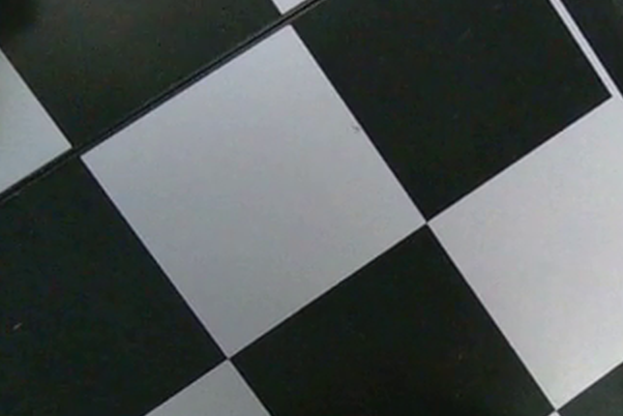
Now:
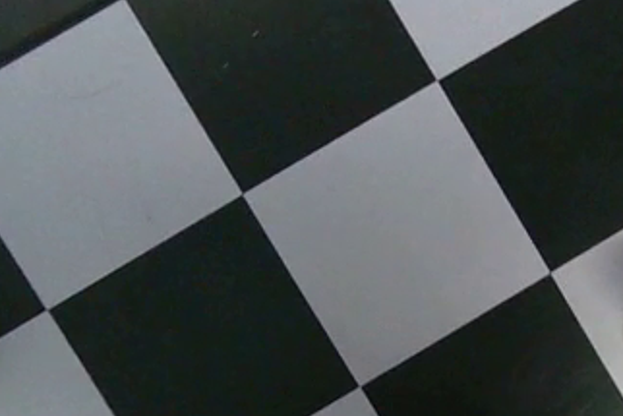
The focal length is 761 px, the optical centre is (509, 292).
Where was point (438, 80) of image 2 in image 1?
[229, 357]
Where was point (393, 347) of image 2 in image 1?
out of view
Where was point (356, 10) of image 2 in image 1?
[131, 291]
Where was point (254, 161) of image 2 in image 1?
out of view
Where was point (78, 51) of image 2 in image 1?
out of view
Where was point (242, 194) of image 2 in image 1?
out of view
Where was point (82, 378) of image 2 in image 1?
out of view
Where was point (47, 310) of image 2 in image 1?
out of view
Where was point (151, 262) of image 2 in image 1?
out of view
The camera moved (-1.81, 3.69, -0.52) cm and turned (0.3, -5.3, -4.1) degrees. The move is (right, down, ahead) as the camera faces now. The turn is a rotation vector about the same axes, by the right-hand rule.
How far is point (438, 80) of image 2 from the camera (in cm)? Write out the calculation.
Same point in image 1: (229, 357)
Lens distortion: small
Corrected for the turn = (229, 357) rotated by (-0.3, 5.3, 4.1) degrees = (302, 342)
Disparity in y = 342 - 80 = 262 px
Pixels from centre = 342 - 292 = 50 px
Depth = (focal length · move down - pixels from centre · move ahead) / disparity = (761 · 3.69 - 50 · (-0.52)) / 262 = (2808.09 - (-26)) / 262 = 2834.09 / 262 = 10.8 cm
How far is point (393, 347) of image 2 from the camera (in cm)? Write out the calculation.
Same point in image 1: out of view, so can't triangulate
Depth by eye ≈ 10.8 cm
